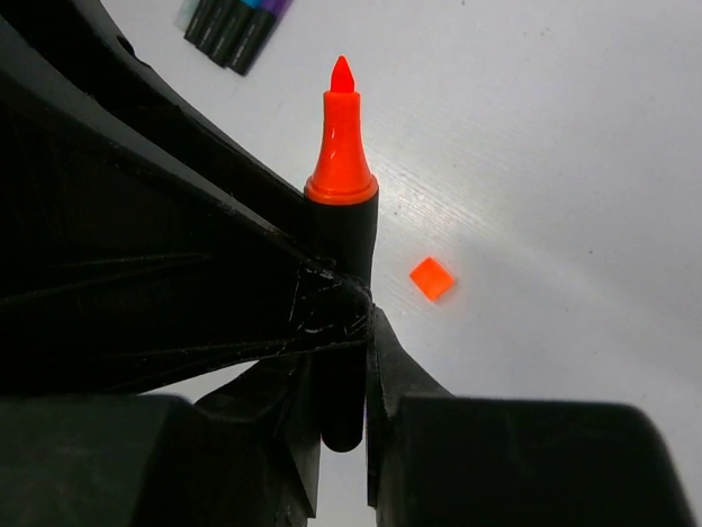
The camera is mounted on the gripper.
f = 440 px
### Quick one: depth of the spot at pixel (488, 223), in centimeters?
37.7 cm

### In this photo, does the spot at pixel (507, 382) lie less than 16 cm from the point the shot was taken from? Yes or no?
no

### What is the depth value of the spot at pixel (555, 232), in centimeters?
35.6 cm

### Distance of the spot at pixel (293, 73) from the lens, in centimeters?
47.0 cm

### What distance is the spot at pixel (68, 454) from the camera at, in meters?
0.032 m

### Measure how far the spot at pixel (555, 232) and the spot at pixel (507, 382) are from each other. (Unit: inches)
5.0 in

